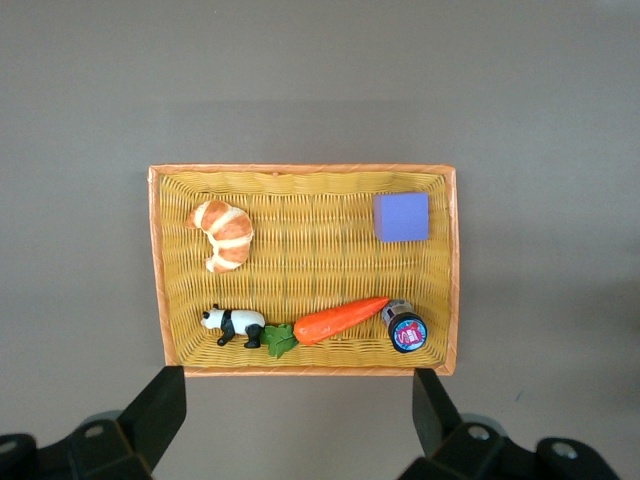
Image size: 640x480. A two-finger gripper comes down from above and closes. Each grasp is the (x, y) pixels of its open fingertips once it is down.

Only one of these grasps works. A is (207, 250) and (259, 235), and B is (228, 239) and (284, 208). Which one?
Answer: A

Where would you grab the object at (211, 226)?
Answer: [[204, 246], [258, 214]]

